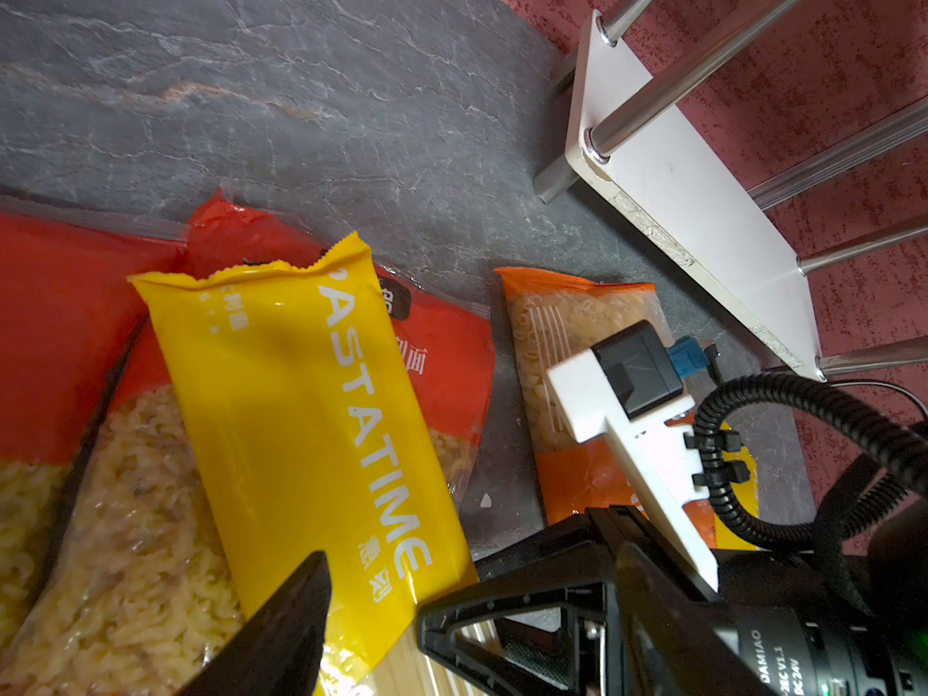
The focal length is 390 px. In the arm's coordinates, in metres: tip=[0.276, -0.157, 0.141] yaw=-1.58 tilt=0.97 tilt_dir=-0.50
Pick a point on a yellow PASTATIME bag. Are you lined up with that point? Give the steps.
Yellow PASTATIME bag: at (321, 472)
Where the gripper would land if lowered vertically: (367, 546)
Error right in the image ≈ -0.020 m
Error up in the image ≈ 0.024 m
Image right, in the arm's axes = (cos(yaw), sin(yaw)) = (cos(-1.58), sin(-1.58)) = (-0.009, -1.000)
Image up, in the arm's axes = (-sin(yaw), cos(yaw)) = (1.000, -0.009)
Move = error right · image right + error up · image up = -0.020 · (-0.009, -1.000) + 0.024 · (1.000, -0.009) = (0.024, 0.020) m
Goal = tip + move = (0.276, -0.157) + (0.024, 0.020) = (0.300, -0.137) m
Distance to move = √(0.024² + 0.020²) = 0.031 m
Lined up (within 0.02 m)? 0.031 ≥ 0.02, so no
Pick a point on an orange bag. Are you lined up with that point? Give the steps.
Orange bag: at (564, 312)
Where the gripper would land if lowered vertically: (367, 546)
Error right in the image ≈ 0.154 m
Error up in the image ≈ 0.137 m
Image right, in the arm's axes = (cos(yaw), sin(yaw)) = (cos(-1.58), sin(-1.58)) = (-0.009, -1.000)
Image up, in the arm's axes = (-sin(yaw), cos(yaw)) = (1.000, -0.009)
Move = error right · image right + error up · image up = 0.154 · (-0.009, -1.000) + 0.137 · (1.000, -0.009) = (0.136, -0.155) m
Goal = tip + move = (0.276, -0.157) + (0.136, -0.155) = (0.412, -0.312) m
Distance to move = √(0.136² + (-0.155)²) = 0.206 m
Lined up (within 0.02 m)? 0.206 ≥ 0.02, so no
